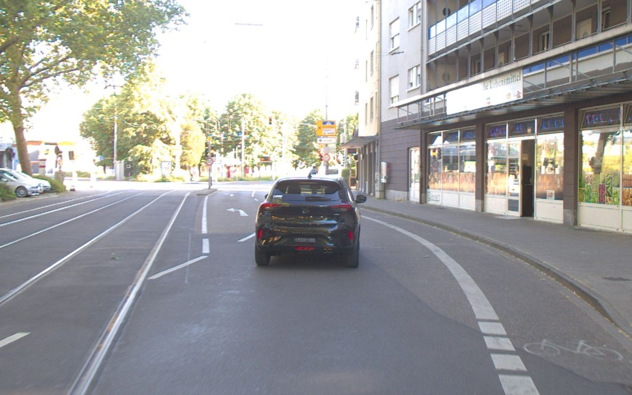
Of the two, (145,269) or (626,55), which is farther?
(626,55)

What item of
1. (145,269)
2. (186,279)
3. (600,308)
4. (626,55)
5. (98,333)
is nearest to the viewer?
(98,333)

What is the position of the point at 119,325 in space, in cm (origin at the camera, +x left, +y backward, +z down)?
(201, -741, 124)

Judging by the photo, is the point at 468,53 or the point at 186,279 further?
the point at 468,53

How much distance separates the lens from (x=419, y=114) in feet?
106

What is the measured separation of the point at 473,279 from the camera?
1058 centimetres

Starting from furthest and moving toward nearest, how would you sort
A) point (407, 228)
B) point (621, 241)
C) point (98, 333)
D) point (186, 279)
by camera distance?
point (407, 228)
point (621, 241)
point (186, 279)
point (98, 333)

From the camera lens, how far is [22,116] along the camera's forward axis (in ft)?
156

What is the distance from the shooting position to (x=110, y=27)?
40.8 meters

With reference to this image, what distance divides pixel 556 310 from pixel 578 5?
15.6 metres

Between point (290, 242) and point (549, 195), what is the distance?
12.0 metres

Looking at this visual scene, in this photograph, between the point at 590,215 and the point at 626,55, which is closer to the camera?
the point at 626,55

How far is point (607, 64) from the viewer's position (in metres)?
16.9

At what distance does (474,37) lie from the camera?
26.7 meters

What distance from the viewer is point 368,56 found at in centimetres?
4702

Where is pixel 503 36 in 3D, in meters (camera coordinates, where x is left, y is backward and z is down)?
(-7.03, -26.50, -5.75)

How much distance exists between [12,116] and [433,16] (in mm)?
32214

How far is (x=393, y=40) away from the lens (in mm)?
37273

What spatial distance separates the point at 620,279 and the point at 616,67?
6335 millimetres

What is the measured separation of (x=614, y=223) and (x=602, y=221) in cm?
56

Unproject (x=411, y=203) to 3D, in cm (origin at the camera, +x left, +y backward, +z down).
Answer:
(-424, -3192, 26)

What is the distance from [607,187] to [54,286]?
13289 mm

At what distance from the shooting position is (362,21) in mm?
52039
